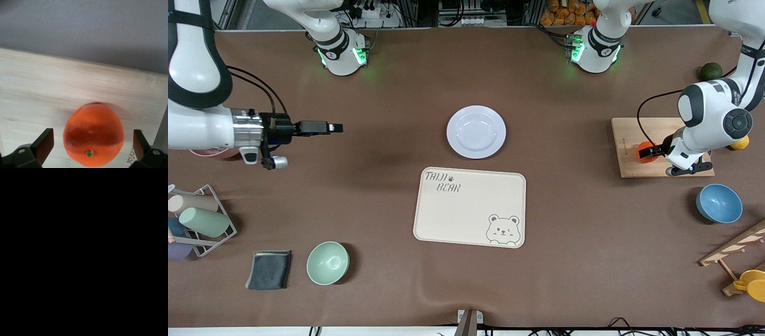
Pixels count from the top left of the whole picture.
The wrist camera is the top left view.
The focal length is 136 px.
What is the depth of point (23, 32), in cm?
17.6
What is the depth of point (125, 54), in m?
0.18
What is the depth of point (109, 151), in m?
0.15
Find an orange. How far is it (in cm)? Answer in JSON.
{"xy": [93, 134], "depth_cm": 14.5}
